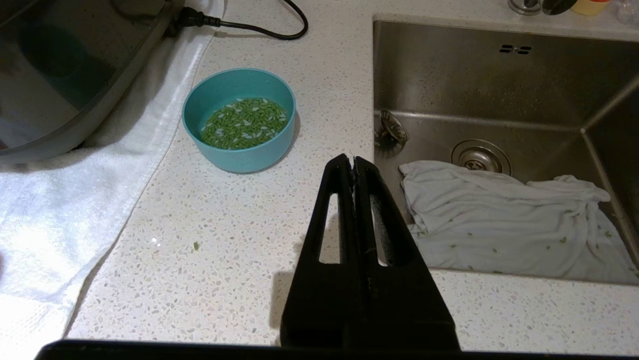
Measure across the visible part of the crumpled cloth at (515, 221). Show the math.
Physical size ≈ 36.7 cm
Opposite edges: (409, 212), (616, 230)
Size in pixels = √((616 - 409)² + (230 - 212)²) = 208 px
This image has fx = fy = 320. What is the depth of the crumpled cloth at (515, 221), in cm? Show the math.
Distance from the camera = focal length × physical size / size in pixels = 320 × 36.7 / 208 = 56.5 cm
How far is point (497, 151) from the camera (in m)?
0.630
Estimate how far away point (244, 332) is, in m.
0.273
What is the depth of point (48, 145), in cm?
28.0
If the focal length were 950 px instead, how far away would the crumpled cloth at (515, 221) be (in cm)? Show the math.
Distance from the camera = focal length × physical size / size in pixels = 950 × 36.7 / 208 = 167.6 cm
